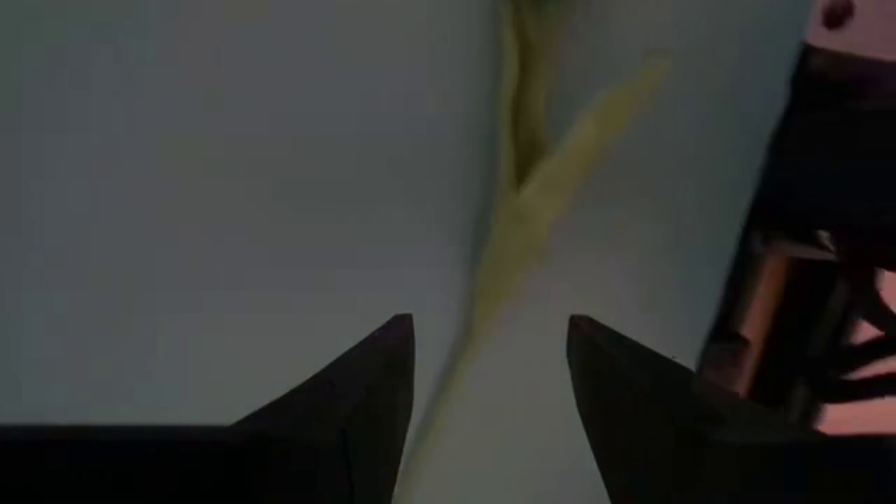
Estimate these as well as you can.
what's the in-plane offset to the pale stem at (x=511, y=238) from the tool tip's line
=> Right by 0.4in, then up by 0.3in
